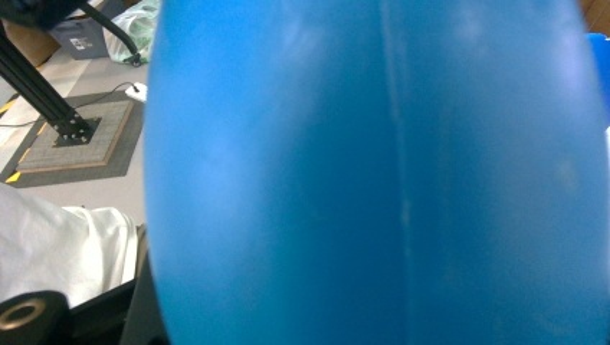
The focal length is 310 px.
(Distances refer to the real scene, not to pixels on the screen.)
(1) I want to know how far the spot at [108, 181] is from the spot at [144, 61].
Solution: 0.94 m
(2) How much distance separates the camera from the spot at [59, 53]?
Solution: 2.04 m
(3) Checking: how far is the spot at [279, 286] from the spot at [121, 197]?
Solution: 1.37 m
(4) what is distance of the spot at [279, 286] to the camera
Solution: 0.05 m
